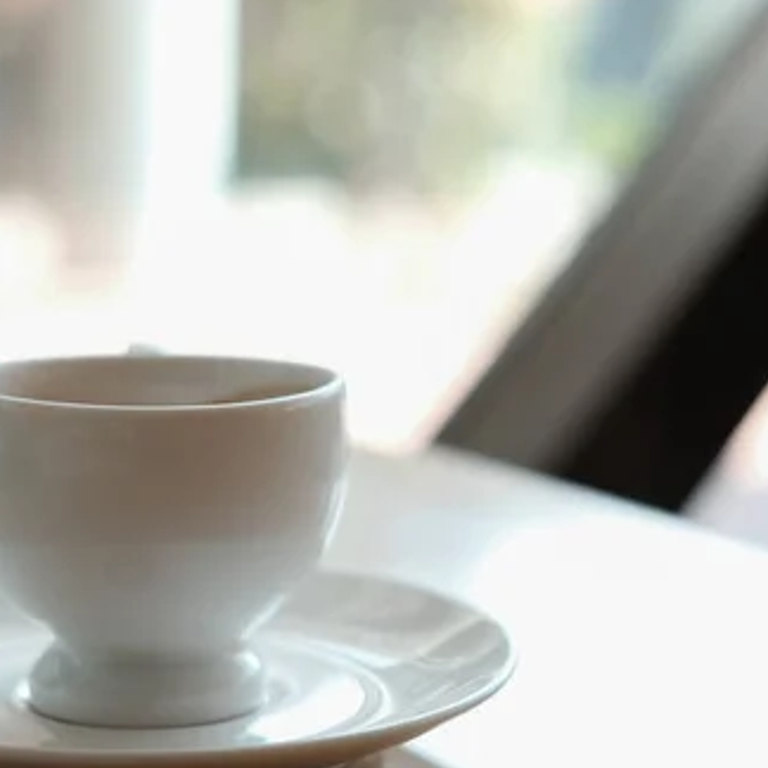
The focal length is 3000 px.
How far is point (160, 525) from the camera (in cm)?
59.1
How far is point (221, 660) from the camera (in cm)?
62.2
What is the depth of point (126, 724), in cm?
60.4
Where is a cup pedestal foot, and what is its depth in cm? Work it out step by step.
Pixel: (145, 688)
Opposite edges: (29, 688), (264, 688)
Size in pixels = 264 - 29 = 235 px
Physical size ~ 4.8 cm
Distance from the camera = focal length * physical size / size in pixels = 3000 * 4.8 / 235 = 61.3 cm
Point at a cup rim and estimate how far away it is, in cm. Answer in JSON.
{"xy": [316, 378], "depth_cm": 63.7}
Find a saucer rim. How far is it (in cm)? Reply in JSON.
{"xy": [145, 762], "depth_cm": 56.3}
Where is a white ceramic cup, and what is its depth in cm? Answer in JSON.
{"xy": [145, 517], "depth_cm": 59.0}
